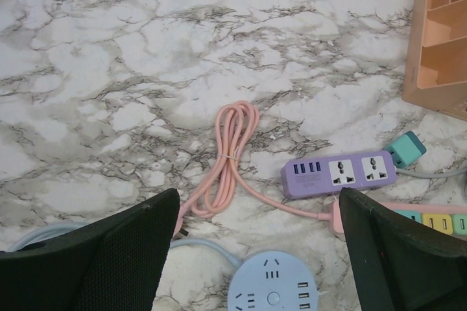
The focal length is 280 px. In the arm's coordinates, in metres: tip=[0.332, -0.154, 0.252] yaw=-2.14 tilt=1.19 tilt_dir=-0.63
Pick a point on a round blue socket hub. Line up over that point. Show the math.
Round blue socket hub: pixel (273, 285)
Going straight down, the gripper lands at: (239, 227)
Offset right in the image ≈ 0.041 m
Offset up in the image ≈ -0.069 m
Image right, in the arm's axes = (cos(yaw), sin(yaw)) = (cos(-2.14), sin(-2.14)) = (-0.539, -0.842)
Image up, in the arm's axes = (-sin(yaw), cos(yaw)) = (0.842, -0.539)
Move = offset right · image right + offset up · image up = 0.041 · (-0.539, -0.842) + (-0.069) · (0.842, -0.539) = (-0.080, 0.003) m
Goal = tip + move = (0.332, -0.154) + (-0.080, 0.003) = (0.252, -0.151) m
Distance to move = √((-0.080)² + 0.003²) = 0.080 m
Lined up before the move (within 0.02 m)? 0.080 ≥ 0.02, so no
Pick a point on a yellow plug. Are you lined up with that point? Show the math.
Yellow plug: pixel (441, 223)
Going straight down, the gripper lands at: (239, 227)
Offset right in the image ≈ 0.241 m
Offset up in the image ≈ 0.001 m
Image right, in the arm's axes = (cos(yaw), sin(yaw)) = (cos(-2.14), sin(-2.14)) = (-0.539, -0.842)
Image up, in the arm's axes = (-sin(yaw), cos(yaw)) = (0.842, -0.539)
Move = offset right · image right + offset up · image up = 0.241 · (-0.539, -0.842) + 0.001 · (0.842, -0.539) = (-0.129, -0.203) m
Goal = tip + move = (0.332, -0.154) + (-0.129, -0.203) = (0.203, -0.357) m
Distance to move = √((-0.129)² + (-0.203)²) = 0.241 m
Lined up (within 0.02 m)? 0.241 ≥ 0.02, so no
